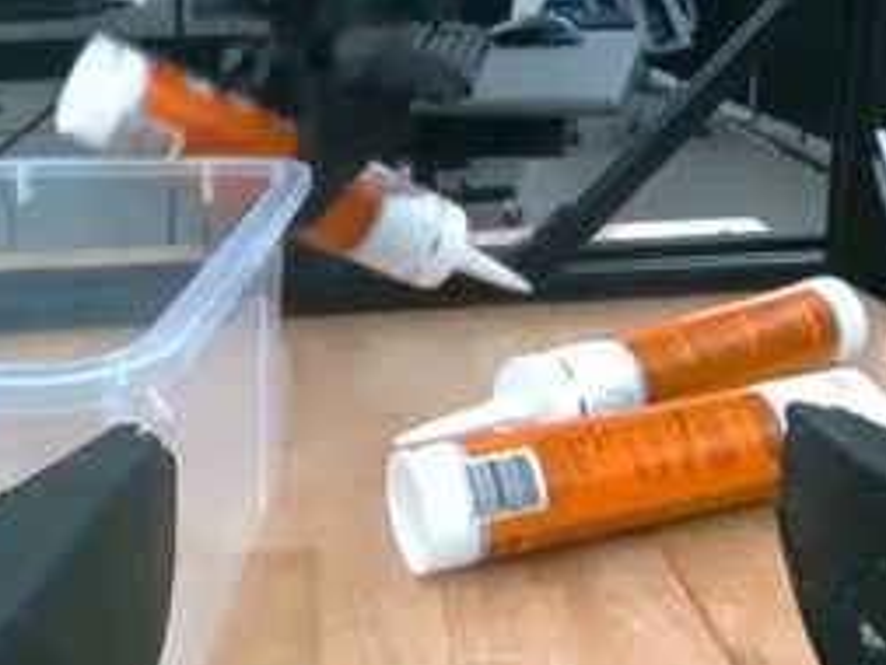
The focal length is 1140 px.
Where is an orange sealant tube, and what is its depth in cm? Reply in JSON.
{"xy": [520, 491], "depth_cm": 43.8}
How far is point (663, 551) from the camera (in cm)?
45.5
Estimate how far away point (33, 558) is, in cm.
7.5
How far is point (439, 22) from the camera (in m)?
0.53
